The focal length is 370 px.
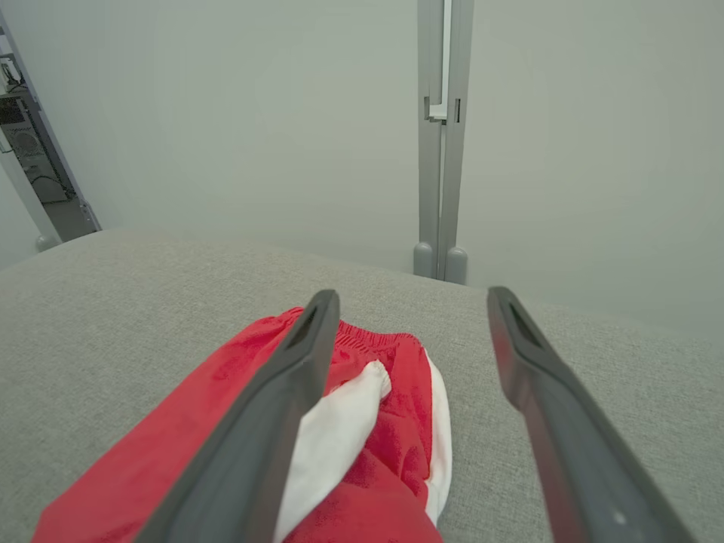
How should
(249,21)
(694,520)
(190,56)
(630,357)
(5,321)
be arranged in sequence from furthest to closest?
(190,56) > (249,21) > (5,321) > (630,357) > (694,520)

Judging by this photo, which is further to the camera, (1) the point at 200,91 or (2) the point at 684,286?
(1) the point at 200,91

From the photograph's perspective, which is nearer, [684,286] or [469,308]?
[469,308]

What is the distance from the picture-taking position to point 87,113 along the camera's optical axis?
0.92 metres

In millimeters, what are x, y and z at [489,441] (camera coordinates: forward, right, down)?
(223, 78, 105)

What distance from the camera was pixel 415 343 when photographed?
0.850 ft

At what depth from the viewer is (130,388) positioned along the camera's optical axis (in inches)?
11.31

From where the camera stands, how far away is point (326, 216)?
0.78 metres

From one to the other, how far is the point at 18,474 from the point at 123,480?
5.22 inches

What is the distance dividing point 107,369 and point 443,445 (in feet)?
0.87

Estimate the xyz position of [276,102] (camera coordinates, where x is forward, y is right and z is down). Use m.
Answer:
(0.697, -0.155, -0.309)

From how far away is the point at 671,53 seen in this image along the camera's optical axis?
16.44 inches

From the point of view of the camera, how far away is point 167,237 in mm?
532

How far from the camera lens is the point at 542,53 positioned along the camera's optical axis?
0.48 m

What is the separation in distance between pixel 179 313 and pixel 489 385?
0.28 metres

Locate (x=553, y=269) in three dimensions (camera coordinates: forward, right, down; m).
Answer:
(0.629, 0.339, -0.002)

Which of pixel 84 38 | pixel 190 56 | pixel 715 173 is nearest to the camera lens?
pixel 715 173

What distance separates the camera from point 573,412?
66 millimetres

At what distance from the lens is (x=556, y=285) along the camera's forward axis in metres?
0.64

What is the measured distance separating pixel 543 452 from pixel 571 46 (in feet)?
1.87

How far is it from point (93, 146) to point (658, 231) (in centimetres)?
122.5

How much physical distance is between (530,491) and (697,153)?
0.53 m
